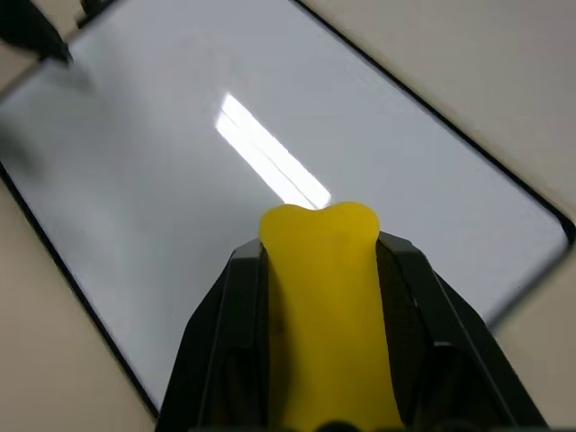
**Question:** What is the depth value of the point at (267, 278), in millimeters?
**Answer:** Approx. 87 mm

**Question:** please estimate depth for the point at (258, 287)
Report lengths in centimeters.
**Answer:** Approx. 7.5 cm

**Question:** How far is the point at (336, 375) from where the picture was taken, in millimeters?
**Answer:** Approx. 81 mm

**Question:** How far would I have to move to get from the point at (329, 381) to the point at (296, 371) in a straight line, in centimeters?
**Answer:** Approx. 0.8 cm

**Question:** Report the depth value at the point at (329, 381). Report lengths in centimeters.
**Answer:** Approx. 8.1 cm

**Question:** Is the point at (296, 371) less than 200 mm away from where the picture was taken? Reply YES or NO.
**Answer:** YES

